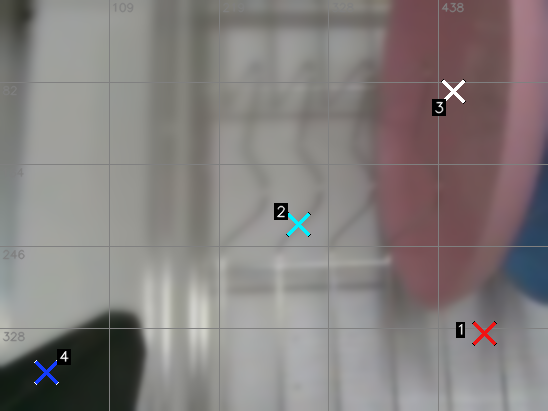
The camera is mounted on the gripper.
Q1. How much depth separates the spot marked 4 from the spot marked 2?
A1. It's 36.4 centimeters deeper.

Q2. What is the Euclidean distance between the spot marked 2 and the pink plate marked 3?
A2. About 13.4 centimeters, straight-line.

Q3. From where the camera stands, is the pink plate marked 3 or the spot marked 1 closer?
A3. The pink plate marked 3.

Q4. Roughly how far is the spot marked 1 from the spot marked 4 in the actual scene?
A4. Somewhere around 37.7 centimeters.

